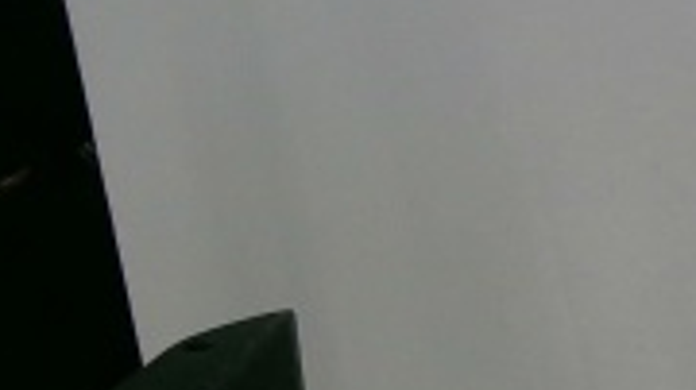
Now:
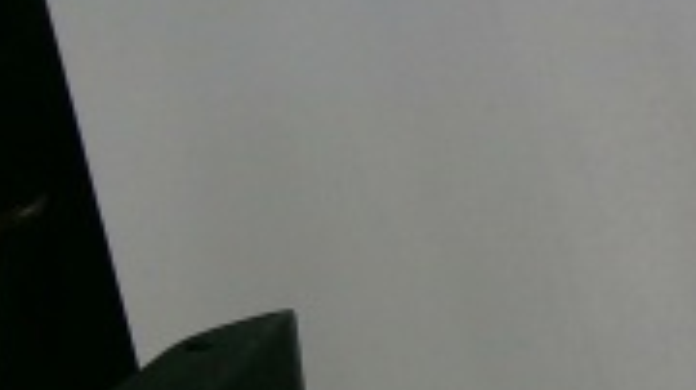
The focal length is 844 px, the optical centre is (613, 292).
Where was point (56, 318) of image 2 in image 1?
[42, 288]
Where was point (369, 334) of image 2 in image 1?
[359, 311]
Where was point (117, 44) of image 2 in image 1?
[130, 25]
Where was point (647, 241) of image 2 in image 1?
[625, 236]
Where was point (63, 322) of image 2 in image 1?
[49, 292]
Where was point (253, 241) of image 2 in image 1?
[252, 218]
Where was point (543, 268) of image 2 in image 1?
[526, 257]
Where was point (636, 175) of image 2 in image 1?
[617, 174]
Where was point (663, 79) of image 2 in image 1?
[647, 86]
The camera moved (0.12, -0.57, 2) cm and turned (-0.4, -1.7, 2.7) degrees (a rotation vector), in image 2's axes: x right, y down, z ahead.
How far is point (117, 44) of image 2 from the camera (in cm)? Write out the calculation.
In image 1: (130, 25)
Lens distortion: small
Corrected for the turn = (130, 25) rotated by (0.4, 1.7, -2.7) degrees = (150, 45)
Disparity in x = 150 − 117 = 33 px
Pixels from centre = 150 − 613 = -463 px
Depth = (focal length × move right − pixels from centre × move ahead) ÷ disparity = (844 × 0.12 − (-463) × 2) ÷ 33 = (101.28 − (-926)) ÷ 33 = 1027.28 ÷ 33 = 31.1 cm
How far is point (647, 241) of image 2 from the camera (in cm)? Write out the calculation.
In image 1: (625, 236)
Lens distortion: small
Corrected for the turn = (625, 236) rotated by (0.4, 1.7, -2.7) degrees = (647, 229)
Disparity in y = 229 − 241 = -12 px
Pixels from centre = 229 − 292 = -63 px
Depth = (focal length × move down − pixels from centre × move ahead) ÷ disparity = (844 × (-0.57) − (-63) × 2) ÷ (-12) = (-481.08 − (-126)) ÷ (-12) = -355.08 ÷ (-12) = 29.6 cm
